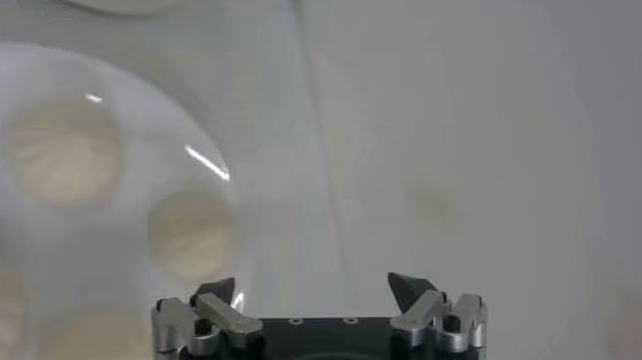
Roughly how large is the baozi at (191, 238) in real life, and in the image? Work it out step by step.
Real size ≈ 8.6 cm
Endpoints: (191, 191), (191, 280)
Size in pixels = 280 − 191 = 89 px
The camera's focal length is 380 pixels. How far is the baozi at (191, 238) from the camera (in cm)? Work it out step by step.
Distance = focal length × real size / size in pixels = 380 × 8.6 / 89 = 36.7 cm
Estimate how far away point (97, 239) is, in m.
0.304
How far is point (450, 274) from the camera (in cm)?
45.4
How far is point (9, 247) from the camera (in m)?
0.260
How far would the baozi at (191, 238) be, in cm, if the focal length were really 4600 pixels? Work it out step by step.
Distance = focal length × real size / size in pixels = 4600 × 8.6 / 89 = 444.5 cm
